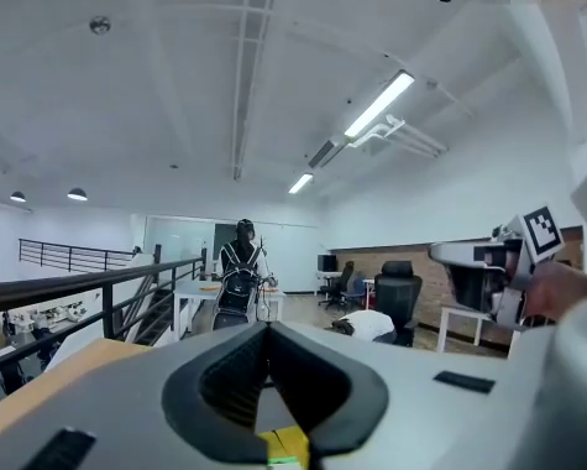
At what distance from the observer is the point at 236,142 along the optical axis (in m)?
3.489

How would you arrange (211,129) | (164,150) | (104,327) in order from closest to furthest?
(104,327) < (211,129) < (164,150)

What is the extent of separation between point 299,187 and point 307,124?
157.2 cm

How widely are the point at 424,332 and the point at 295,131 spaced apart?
4.151 metres

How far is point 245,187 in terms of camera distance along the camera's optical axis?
5404 millimetres

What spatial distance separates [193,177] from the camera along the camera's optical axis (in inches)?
191.50

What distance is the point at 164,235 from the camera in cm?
488.1

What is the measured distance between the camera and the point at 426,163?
286.8 cm

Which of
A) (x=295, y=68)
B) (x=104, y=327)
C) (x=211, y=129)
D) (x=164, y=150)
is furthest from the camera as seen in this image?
(x=164, y=150)

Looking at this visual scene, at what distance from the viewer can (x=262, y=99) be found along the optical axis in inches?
93.40

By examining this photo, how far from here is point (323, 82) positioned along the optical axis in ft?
6.949

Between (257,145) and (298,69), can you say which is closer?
(298,69)

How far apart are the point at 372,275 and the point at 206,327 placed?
3.553 m

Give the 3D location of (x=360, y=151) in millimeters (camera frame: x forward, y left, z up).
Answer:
(3098, -1197, 1443)

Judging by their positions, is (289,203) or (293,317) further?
(289,203)

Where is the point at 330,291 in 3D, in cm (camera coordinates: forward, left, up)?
(440.8, -90.4, -133.9)

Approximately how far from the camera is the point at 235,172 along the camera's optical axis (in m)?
4.785

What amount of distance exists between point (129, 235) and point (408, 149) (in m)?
6.766

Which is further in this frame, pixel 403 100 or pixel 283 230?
pixel 283 230

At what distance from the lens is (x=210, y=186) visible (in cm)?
504.0

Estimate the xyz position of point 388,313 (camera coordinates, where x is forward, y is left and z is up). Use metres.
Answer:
(1.870, -1.037, -0.831)

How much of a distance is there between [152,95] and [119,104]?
0.694 metres

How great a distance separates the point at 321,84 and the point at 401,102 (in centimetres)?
113.1
